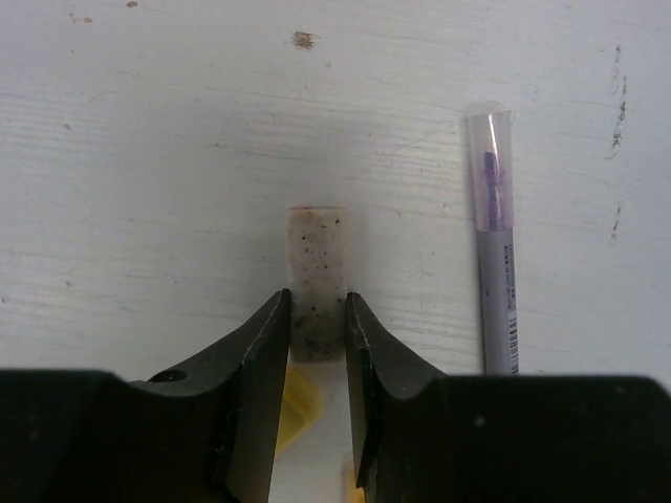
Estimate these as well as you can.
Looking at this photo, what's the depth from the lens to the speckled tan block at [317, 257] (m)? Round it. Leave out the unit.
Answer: 0.14
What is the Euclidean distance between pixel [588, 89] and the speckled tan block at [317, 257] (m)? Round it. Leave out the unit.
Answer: 0.11
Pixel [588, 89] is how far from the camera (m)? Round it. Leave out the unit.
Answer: 0.14
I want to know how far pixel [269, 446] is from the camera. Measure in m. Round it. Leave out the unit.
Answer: 0.10
